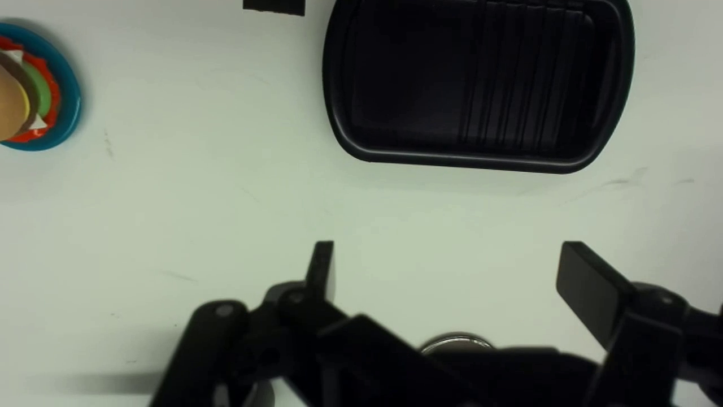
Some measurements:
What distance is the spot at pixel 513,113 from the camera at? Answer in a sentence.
From the viewpoint of this photo, the spot at pixel 513,113 is 379 millimetres away.
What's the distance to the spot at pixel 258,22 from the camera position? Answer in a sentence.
The spot at pixel 258,22 is at a depth of 347 millimetres.
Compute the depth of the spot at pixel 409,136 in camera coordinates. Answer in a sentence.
The spot at pixel 409,136 is at a depth of 377 millimetres.
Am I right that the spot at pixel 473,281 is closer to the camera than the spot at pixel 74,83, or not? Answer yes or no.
no
